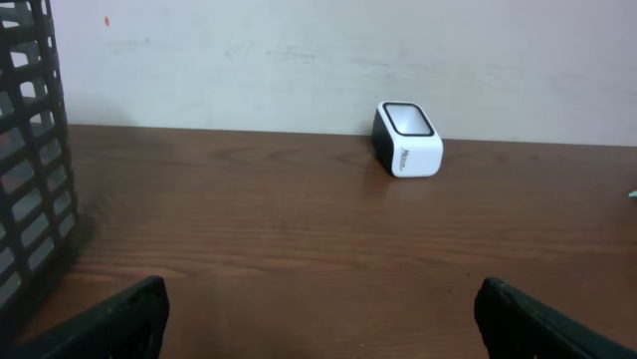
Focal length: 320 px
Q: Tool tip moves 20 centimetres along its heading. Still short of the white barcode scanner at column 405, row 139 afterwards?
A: yep
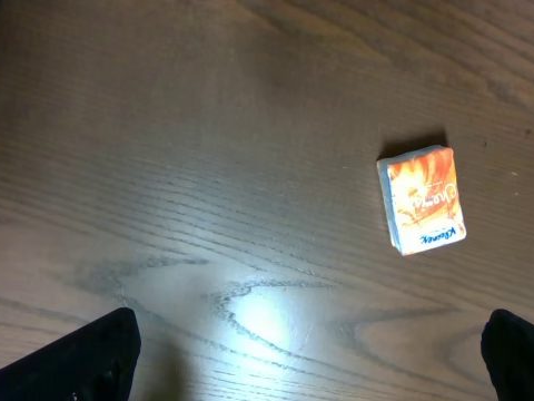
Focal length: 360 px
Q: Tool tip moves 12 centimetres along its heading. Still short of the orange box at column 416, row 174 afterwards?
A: yep
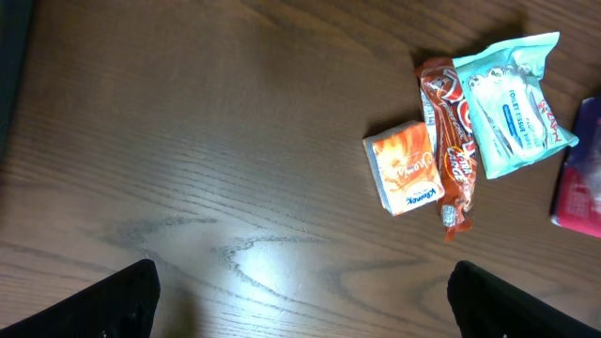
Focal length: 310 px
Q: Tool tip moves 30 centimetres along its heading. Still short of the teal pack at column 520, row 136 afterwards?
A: nope
